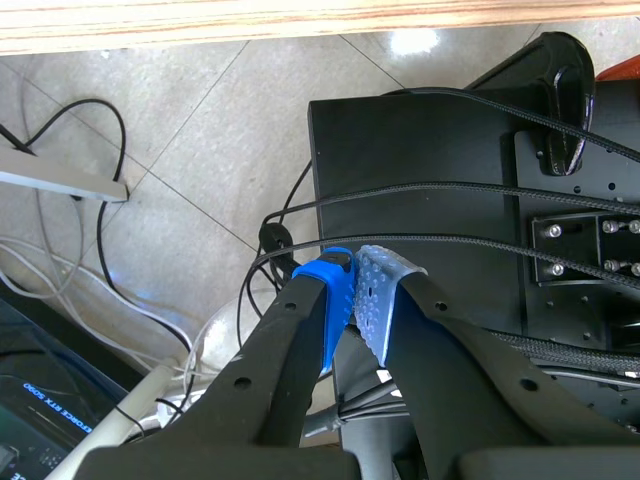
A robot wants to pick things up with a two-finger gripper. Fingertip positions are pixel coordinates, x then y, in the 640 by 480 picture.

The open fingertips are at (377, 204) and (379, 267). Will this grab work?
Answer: Yes

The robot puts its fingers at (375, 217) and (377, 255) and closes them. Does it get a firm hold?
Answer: Yes

